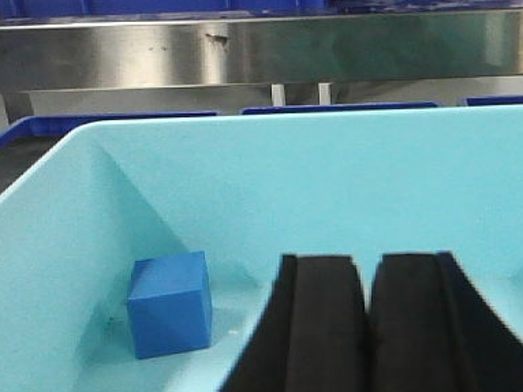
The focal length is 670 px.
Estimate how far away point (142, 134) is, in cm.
35.0
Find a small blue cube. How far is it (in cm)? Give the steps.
Pixel: (168, 294)
Edges: (162, 257), (177, 352)
Size in pixels = √((177 - 162)² + (352 - 257)²) = 96 px
Real size ≈ 4.6 cm
Distance from the camera = focal length · real size / size in pixels = 670 · 4.6 / 96 = 32.1 cm
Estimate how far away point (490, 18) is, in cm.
55.1
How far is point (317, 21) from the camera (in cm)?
55.7
